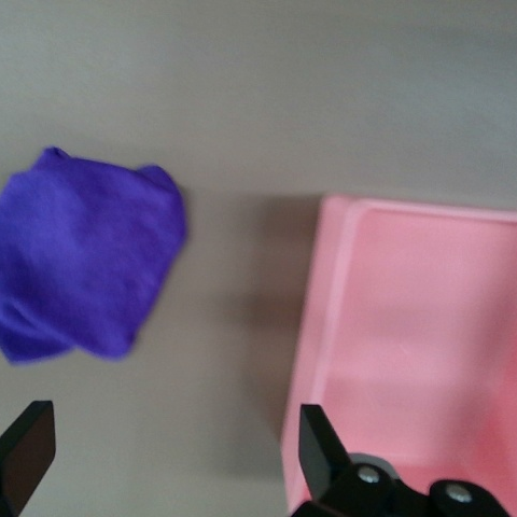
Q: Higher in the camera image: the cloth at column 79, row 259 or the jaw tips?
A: the cloth at column 79, row 259
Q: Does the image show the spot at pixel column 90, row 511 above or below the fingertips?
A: below
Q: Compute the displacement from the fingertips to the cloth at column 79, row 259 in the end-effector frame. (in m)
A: 0.107 metres to the left / 0.035 metres up / 0.230 metres forward
